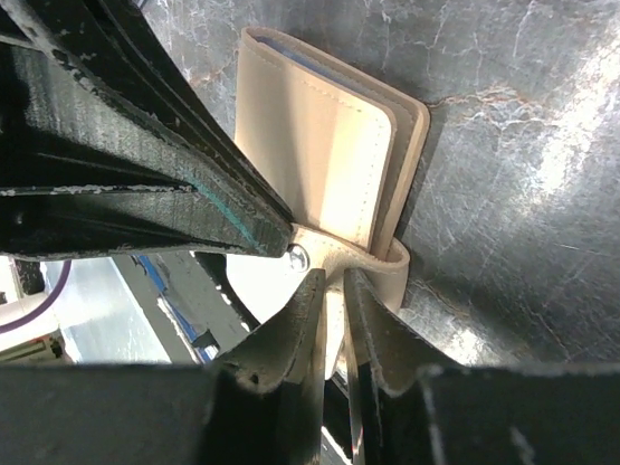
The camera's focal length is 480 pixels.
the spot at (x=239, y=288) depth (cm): 21.1
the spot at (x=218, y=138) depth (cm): 13.5
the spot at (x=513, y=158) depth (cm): 10.8
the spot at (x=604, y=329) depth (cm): 9.9
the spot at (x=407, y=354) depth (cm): 8.0
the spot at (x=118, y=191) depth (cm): 12.8
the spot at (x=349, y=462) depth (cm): 19.8
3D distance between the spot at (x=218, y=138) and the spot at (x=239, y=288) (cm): 9.2
